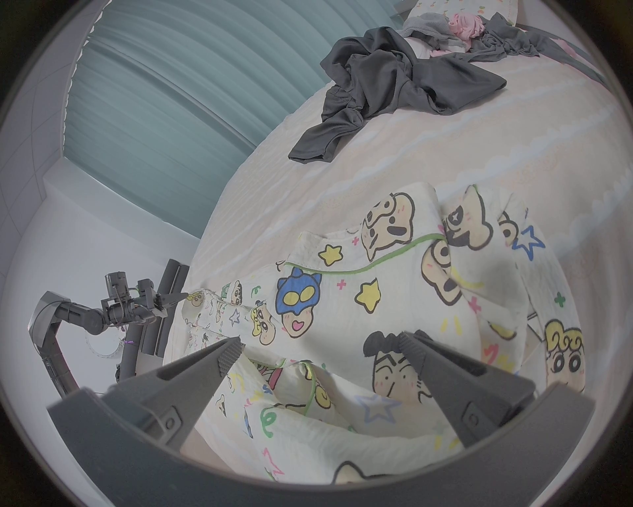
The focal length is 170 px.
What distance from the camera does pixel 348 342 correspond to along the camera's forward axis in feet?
0.333

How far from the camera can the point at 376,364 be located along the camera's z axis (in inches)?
3.38

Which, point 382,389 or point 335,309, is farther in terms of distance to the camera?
point 335,309

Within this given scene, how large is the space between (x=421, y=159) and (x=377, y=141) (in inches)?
3.28

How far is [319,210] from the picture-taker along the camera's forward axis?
0.669 ft

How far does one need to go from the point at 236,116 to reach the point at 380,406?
168.3 centimetres

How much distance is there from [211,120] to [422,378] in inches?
69.67

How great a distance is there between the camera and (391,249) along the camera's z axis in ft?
0.336

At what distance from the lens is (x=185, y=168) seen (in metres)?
1.347

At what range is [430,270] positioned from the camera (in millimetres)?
80

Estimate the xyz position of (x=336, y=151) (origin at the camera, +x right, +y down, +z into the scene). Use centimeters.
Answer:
(3.3, -16.3, 24.5)

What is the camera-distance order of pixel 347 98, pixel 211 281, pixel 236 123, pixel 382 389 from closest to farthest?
pixel 382 389 < pixel 347 98 < pixel 211 281 < pixel 236 123

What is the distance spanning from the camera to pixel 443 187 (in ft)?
0.364

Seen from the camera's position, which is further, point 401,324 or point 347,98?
point 347,98

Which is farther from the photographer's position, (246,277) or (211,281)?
(211,281)

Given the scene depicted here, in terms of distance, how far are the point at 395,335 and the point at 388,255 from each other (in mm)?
49

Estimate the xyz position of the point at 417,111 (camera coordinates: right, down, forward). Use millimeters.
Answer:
(135, -190, 164)

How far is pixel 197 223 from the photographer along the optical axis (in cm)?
200.6

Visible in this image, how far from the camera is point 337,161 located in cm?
22.8

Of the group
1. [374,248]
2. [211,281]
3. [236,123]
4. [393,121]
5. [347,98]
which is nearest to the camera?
[374,248]

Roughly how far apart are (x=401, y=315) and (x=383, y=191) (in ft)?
0.380

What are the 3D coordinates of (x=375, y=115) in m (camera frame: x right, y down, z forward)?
(0.098, -0.228, 0.224)

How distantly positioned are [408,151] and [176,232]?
273.5cm
